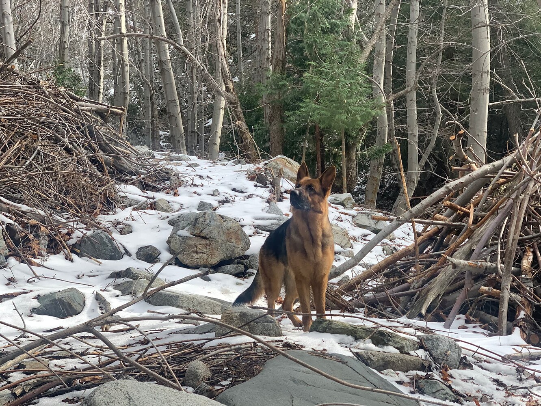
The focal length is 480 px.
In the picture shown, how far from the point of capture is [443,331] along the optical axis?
4.47m

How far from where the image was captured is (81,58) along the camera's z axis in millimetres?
13297

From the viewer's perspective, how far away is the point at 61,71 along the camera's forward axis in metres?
16.0

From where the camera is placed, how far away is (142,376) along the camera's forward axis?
3.04 metres

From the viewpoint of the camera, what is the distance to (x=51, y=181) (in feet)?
23.2

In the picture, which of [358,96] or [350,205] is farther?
[358,96]

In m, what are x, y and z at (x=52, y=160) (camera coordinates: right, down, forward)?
(-3.48, -0.68, 7.61)

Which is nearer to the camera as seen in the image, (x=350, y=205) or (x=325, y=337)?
(x=325, y=337)

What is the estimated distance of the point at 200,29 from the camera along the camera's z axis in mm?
12086

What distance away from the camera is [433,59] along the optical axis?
813 inches

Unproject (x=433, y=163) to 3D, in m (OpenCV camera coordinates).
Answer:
(7.98, -1.94, 23.30)

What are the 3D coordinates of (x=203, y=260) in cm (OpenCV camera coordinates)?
(-99, 84, 705)

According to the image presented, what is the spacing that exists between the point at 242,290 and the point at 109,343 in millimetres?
4342

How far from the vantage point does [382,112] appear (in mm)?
14539

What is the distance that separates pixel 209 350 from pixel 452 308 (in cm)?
284

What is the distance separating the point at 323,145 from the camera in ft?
50.4

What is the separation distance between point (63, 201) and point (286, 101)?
355 inches

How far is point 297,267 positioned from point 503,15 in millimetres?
18248

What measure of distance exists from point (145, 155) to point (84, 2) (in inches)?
312

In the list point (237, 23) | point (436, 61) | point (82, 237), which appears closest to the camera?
point (82, 237)

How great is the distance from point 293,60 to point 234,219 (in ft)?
29.8

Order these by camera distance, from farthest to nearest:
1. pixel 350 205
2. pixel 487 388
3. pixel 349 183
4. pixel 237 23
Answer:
1. pixel 237 23
2. pixel 349 183
3. pixel 350 205
4. pixel 487 388

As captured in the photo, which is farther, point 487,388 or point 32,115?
point 32,115
